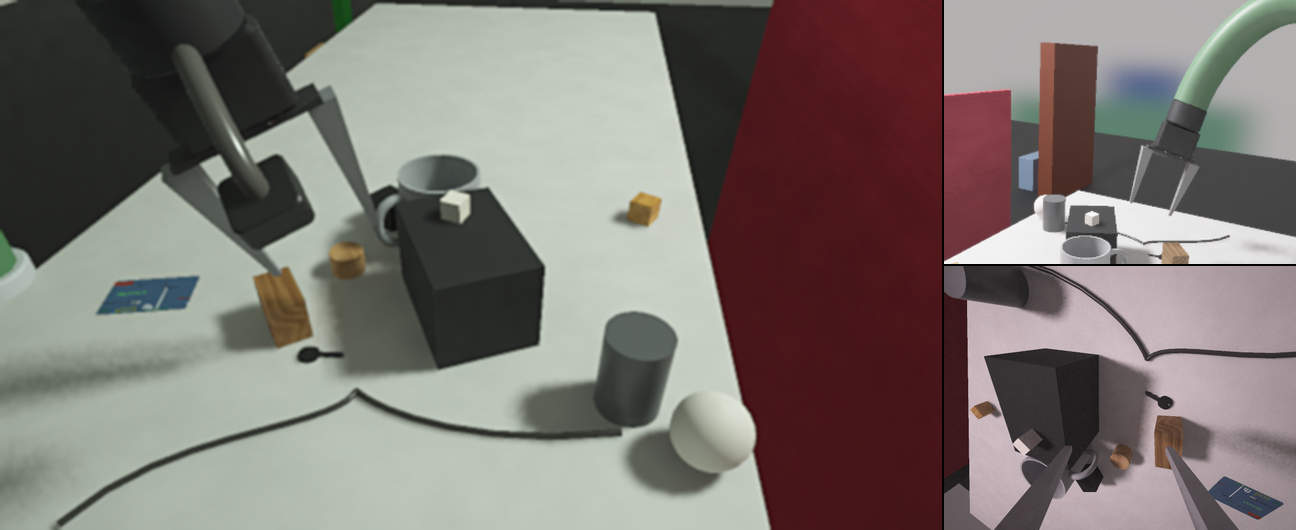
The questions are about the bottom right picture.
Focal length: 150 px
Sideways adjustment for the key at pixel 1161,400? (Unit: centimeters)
right 6.0 cm
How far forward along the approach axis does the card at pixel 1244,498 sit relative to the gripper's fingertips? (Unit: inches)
about 2.4 in
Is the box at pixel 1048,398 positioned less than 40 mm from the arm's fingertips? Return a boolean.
false
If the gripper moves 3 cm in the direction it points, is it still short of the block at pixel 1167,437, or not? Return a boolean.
true
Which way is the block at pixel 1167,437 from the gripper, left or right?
right
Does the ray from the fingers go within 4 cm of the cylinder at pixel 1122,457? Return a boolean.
false
